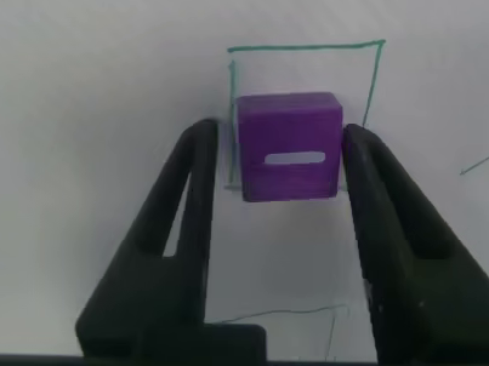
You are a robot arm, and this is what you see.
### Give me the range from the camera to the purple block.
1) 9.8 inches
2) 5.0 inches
2

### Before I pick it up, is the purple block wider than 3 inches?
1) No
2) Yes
1

